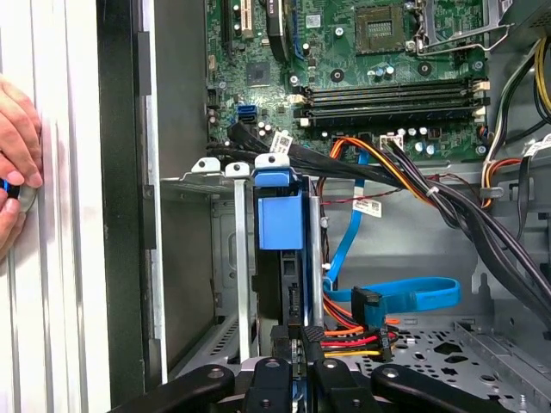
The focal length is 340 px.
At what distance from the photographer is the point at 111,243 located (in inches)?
6.44

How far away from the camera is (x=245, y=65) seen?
0.314 metres

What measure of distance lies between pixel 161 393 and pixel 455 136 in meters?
0.295

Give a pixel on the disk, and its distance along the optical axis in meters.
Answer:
[280,211], 0.170 meters

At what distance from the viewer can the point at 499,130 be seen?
281 millimetres

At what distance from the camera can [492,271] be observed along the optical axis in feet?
0.639

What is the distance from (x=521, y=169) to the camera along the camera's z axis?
8.93 inches

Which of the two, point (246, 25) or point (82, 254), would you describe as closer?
point (246, 25)

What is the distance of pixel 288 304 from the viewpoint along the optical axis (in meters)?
0.174

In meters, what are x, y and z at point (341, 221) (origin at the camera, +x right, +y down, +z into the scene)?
(0.063, 0.011, 0.319)

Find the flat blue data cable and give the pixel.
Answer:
(413,295)

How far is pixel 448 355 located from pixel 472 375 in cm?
3.2

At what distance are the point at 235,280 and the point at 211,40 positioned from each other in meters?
0.227

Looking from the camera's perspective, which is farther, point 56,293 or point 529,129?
point 56,293

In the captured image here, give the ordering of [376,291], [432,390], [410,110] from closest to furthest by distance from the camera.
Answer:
1. [432,390]
2. [376,291]
3. [410,110]

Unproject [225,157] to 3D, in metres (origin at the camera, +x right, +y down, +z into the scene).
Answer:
(-0.040, -0.045, 0.289)

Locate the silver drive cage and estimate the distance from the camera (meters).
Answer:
[242,259], 0.175 meters

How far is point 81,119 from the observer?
35.8cm

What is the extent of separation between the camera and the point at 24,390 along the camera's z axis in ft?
1.197
